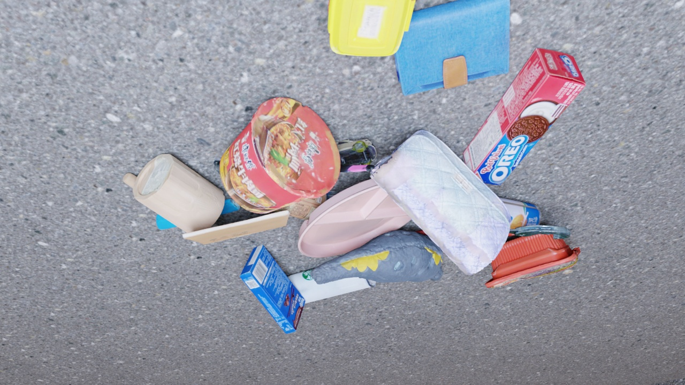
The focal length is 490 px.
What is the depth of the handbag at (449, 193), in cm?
67.4
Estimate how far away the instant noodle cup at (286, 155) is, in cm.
65.0
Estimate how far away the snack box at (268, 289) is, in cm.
93.3
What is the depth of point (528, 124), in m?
0.64
